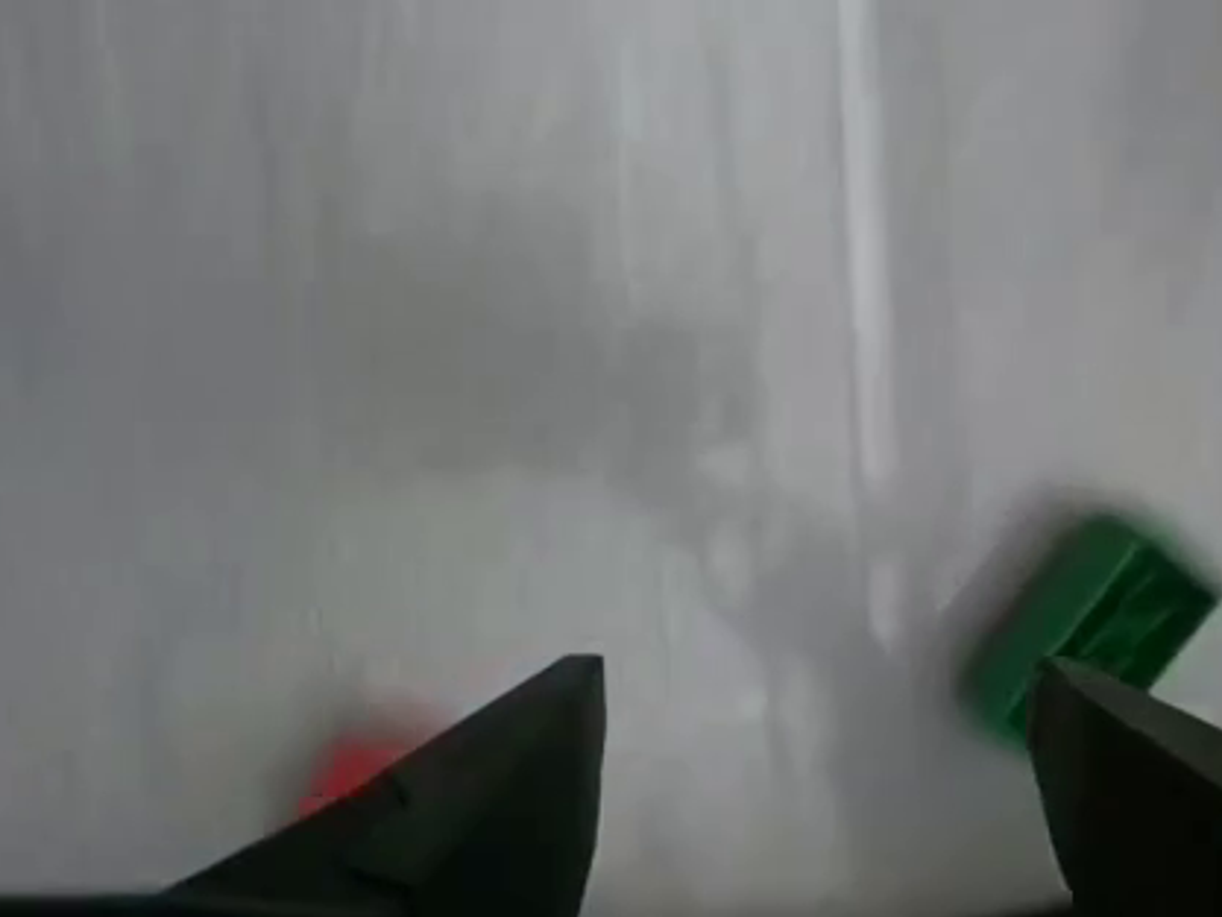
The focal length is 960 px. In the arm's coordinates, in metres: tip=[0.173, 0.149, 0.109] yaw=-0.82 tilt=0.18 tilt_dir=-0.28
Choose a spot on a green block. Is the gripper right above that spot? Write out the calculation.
Green block: at (1091, 622)
Spot straight below the gripper: (711, 476)
Error right in the picture: about 0.095 m
Error up in the picture: about -0.038 m
Picture right, in the arm's axes = (cos(yaw), sin(yaw)) = (cos(-0.82), sin(-0.82)) = (0.682, -0.731)
Picture up, in the arm's axes = (-sin(yaw), cos(yaw)) = (0.731, 0.682)
Move = error right * picture right + error up * picture up = 0.095 * (0.682, -0.731) + (-0.038) * (0.731, 0.682) = (0.037, -0.095) m
New position = tip + move = (0.173, 0.149) + (0.037, -0.095) = (0.210, 0.054) m
Length of the move = sqrt(0.037^2 + (-0.095)^2) = 0.102 m
Lined up (within 0.02 m)? 0.102 >= 0.02, so no
